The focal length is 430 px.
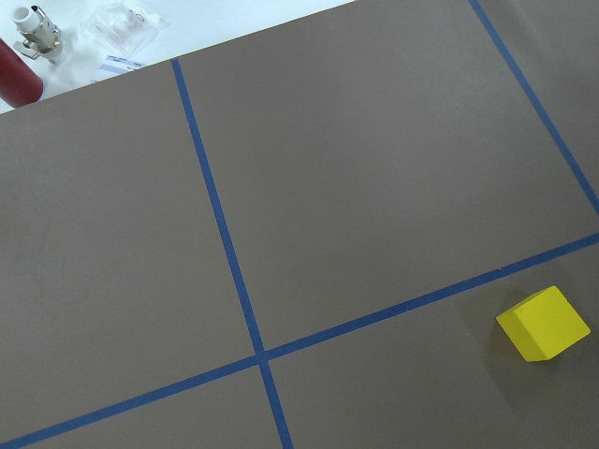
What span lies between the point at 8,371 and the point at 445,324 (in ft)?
1.52

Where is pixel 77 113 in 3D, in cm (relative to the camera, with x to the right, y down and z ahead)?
(-28.6, -14.5, 55.8)

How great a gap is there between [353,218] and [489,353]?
0.648ft

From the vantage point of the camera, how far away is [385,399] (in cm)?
43.1

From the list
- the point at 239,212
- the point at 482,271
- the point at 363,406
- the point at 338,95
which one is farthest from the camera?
the point at 338,95

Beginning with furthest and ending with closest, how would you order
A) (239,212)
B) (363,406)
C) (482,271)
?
(239,212) > (482,271) > (363,406)

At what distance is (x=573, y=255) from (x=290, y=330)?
0.31 metres

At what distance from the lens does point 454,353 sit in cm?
44.1

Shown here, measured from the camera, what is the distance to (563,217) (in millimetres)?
478

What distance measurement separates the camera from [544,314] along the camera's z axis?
1.314ft

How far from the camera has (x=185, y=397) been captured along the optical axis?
442 millimetres

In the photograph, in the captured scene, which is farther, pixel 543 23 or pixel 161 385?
pixel 543 23

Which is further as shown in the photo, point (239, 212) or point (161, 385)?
point (239, 212)

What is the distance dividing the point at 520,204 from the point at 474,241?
0.07 meters

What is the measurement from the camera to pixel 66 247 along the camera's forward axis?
0.50 meters

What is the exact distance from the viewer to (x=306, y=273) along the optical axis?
47.5 centimetres

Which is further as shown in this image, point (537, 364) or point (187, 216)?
point (187, 216)

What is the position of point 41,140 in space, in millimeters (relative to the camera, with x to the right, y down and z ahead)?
(-326, -108, 548)

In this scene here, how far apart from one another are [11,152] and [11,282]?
0.17 metres

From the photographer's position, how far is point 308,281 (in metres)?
0.47

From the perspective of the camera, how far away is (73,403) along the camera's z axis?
44.5 centimetres

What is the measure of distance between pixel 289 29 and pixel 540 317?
0.46 meters

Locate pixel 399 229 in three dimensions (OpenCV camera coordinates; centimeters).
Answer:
(11.1, 0.4, 48.5)
